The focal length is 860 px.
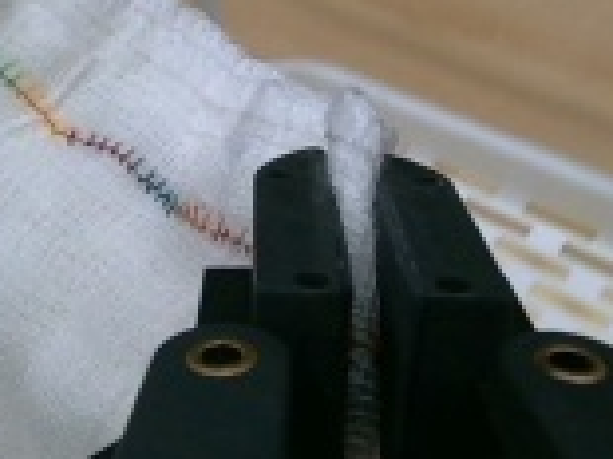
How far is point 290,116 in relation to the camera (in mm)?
117

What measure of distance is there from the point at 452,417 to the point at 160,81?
7.4 centimetres

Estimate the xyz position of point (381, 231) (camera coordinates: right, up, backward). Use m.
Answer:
(0.008, 0.000, -0.095)

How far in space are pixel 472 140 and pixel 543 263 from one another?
4.5 cm

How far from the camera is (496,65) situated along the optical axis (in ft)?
1.062

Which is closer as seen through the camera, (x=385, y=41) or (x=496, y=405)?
(x=496, y=405)

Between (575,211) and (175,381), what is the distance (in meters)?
0.201

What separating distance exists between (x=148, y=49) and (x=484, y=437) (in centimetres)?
8.3

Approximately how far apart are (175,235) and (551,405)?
64 mm

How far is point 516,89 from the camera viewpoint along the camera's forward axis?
313mm

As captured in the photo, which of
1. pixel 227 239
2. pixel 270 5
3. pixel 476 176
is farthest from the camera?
pixel 270 5

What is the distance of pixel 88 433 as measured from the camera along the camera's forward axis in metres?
0.110

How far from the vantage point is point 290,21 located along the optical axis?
354mm

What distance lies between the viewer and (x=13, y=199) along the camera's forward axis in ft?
0.412

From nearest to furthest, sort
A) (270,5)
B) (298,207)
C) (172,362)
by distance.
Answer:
(172,362) → (298,207) → (270,5)

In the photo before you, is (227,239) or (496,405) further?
(227,239)

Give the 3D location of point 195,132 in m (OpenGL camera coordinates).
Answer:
(-0.016, 0.014, -0.123)

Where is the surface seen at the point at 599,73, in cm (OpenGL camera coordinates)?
(10.7, 5.8, -31.7)

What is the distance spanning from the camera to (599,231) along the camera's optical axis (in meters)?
0.245

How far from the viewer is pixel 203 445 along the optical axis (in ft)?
0.198

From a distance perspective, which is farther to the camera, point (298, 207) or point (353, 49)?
point (353, 49)

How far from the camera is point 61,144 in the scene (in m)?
0.126
